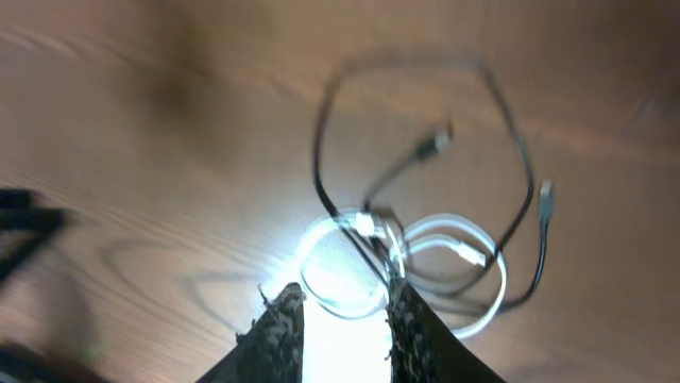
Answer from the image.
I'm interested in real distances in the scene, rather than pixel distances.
dist the spot at pixel (228, 115) to the spot at pixel (171, 38): 10.4 cm.
farther of the spot at pixel (470, 265) and the spot at pixel (171, 38): The spot at pixel (171, 38).
the spot at pixel (359, 22) z-depth: 31.5 cm.
est. distance the spot at pixel (359, 22) to the spot at pixel (470, 265): 24.2 cm.
the spot at pixel (645, 55)–the spot at pixel (80, 86) distance: 54.7 cm.
the spot at pixel (657, 304) z-depth: 28.0 cm.
the spot at pixel (80, 86) distance to camera: 38.8 cm.
the spot at pixel (228, 115) camera distance: 35.0 cm.
